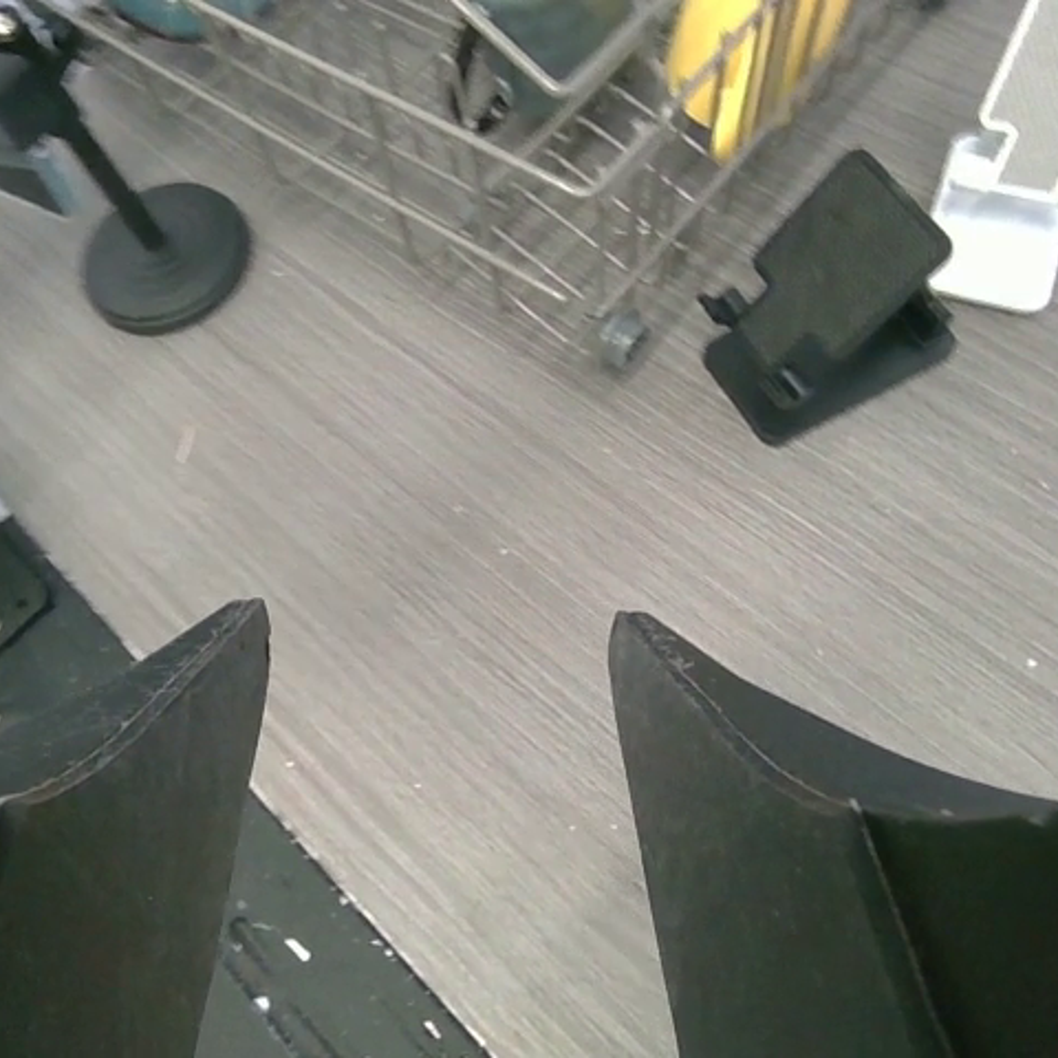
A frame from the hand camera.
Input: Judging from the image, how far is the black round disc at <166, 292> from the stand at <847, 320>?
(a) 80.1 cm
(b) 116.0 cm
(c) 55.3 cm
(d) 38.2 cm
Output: d
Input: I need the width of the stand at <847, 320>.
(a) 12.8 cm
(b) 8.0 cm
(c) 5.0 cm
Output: a
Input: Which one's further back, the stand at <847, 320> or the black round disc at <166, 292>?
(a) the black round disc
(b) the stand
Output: a
